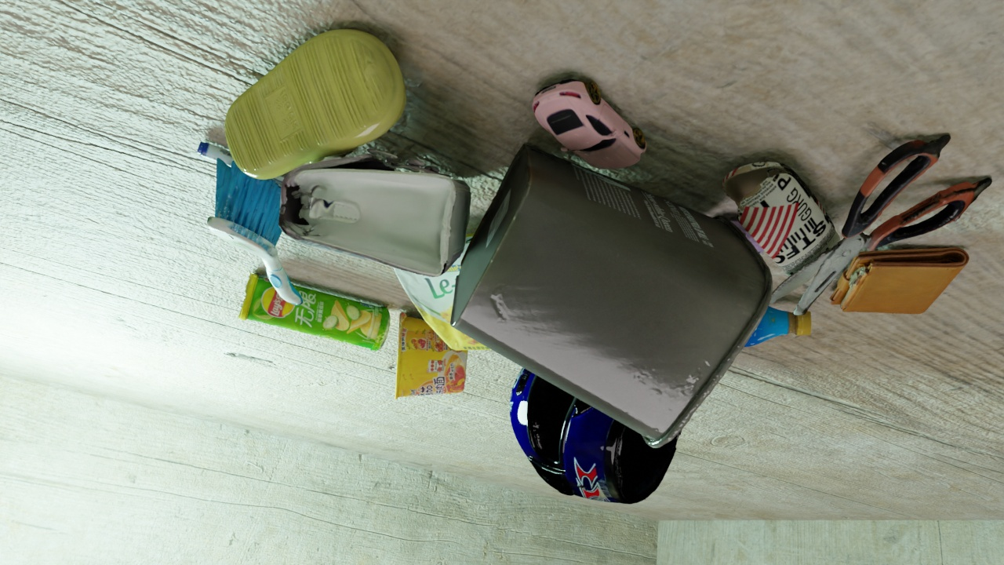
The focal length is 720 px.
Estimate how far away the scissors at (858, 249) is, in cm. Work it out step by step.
Edges: (946, 134), (798, 316)
Physical span parallel to the image plane: about 21.3 cm
Span in pixels = sqrt((946 - 798)^2 + (316 - 134)^2) = 235 px
Depth = focal length * physical span / span in pixels = 720 * 21.3 / 235 = 65.3 cm
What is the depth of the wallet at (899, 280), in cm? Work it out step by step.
Edges: (831, 303), (968, 255)
Physical span parallel to the image plane: about 15.9 cm
Span in pixels = sqrt((968 - 831)^2 + (303 - 255)^2) = 145 px
Depth = focal length * physical span / span in pixels = 720 * 15.9 / 145 = 79.0 cm
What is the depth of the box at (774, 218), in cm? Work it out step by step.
Edges: (739, 166), (813, 259)
Physical span parallel to the image plane: about 11.3 cm
Span in pixels = sqrt((813 - 739)^2 + (259 - 166)^2) = 119 px
Depth = focal length * physical span / span in pixels = 720 * 11.3 / 119 = 68.4 cm
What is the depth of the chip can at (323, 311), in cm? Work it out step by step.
Edges: (245, 295), (388, 329)
Physical span parallel to the image plane: about 22.6 cm
Span in pixels = sqrt((388 - 245)^2 + (329 - 295)^2) = 147 px
Depth = focal length * physical span / span in pixels = 720 * 22.6 / 147 = 110.7 cm
